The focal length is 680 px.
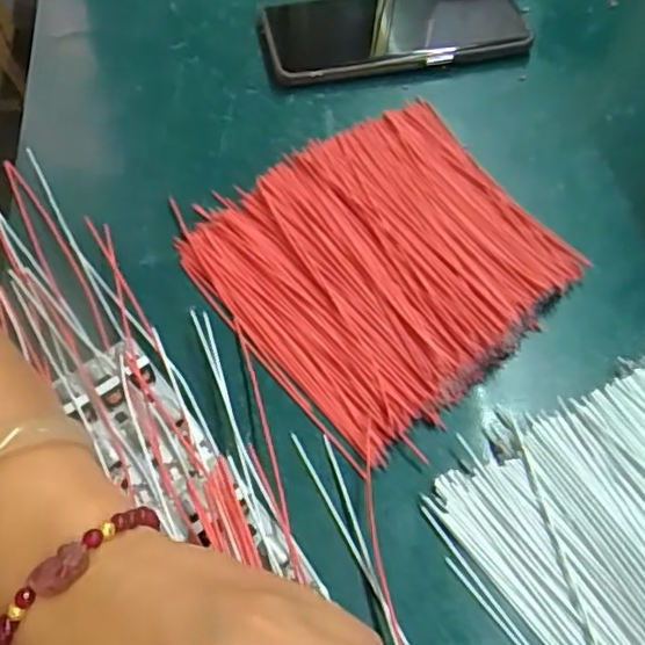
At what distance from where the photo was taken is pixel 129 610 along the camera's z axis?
200mm

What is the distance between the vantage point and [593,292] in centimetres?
33.9

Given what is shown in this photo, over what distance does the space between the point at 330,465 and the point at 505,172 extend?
20.4 cm

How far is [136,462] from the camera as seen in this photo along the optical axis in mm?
289

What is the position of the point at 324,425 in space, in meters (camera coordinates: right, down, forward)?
(0.001, 0.045, 0.303)

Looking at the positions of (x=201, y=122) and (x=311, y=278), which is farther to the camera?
(x=201, y=122)

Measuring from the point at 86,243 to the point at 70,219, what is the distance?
0.060ft

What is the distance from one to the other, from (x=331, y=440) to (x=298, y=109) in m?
0.210

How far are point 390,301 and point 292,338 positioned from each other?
4.9cm

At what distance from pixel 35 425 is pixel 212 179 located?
7.35 inches

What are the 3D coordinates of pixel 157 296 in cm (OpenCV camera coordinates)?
(-8.1, -1.3, 33.5)

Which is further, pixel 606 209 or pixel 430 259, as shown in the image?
pixel 606 209

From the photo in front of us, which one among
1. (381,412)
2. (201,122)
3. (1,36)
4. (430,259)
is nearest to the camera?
(381,412)

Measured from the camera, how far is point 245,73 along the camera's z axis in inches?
16.80

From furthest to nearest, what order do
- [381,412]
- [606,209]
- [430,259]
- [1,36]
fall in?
[1,36] > [606,209] > [430,259] > [381,412]

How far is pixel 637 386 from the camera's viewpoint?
0.289 meters

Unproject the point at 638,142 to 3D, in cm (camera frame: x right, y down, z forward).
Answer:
(17.9, -10.2, 38.8)

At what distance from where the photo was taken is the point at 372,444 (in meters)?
0.295

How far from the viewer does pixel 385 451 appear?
0.966ft

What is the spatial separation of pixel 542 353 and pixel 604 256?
2.71 inches

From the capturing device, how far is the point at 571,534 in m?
0.265

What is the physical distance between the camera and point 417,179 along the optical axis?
35.9cm

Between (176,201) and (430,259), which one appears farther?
(176,201)
